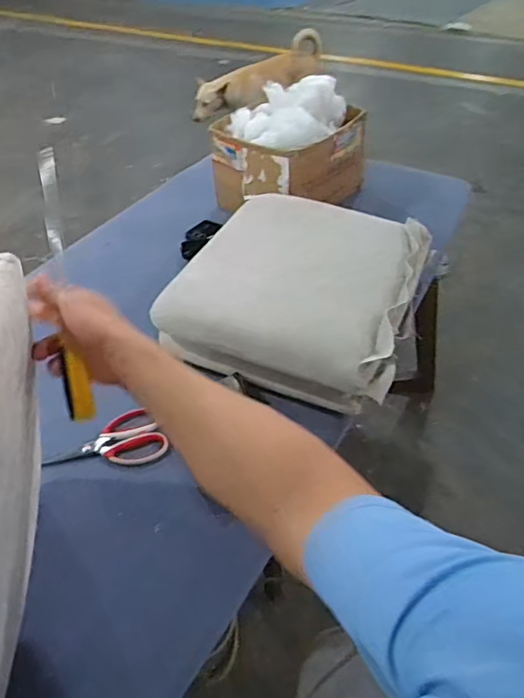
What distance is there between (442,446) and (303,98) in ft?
3.558

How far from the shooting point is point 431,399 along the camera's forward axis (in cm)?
172.1

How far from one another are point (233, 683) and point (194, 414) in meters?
0.917

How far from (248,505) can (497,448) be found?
4.500 ft

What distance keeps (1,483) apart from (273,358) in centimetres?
43.8

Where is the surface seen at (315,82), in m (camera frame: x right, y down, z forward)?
(0.113, -0.565, 1.153)

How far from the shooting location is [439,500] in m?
1.656

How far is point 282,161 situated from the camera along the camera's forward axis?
1.121 metres

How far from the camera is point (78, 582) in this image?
66.4 centimetres

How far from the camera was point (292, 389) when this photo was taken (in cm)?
84.1

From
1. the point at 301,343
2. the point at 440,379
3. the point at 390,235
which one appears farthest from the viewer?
the point at 440,379

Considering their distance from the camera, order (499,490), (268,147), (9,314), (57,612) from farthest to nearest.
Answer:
1. (499,490)
2. (268,147)
3. (57,612)
4. (9,314)

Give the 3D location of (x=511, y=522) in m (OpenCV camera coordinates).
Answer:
(0.684, 0.476, 1.489)

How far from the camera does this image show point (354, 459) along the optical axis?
5.603 feet

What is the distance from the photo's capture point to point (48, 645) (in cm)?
61.1

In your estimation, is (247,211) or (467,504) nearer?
(247,211)

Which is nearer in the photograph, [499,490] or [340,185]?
[340,185]

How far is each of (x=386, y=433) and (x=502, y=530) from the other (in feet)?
1.374

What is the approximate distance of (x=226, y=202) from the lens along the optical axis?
4.214 feet

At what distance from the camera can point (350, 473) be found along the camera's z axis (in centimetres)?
44.2

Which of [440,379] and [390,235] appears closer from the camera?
[390,235]

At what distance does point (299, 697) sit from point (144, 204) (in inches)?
48.47

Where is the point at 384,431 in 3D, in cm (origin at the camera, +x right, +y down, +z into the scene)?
(38.8, 26.1, 172.0)
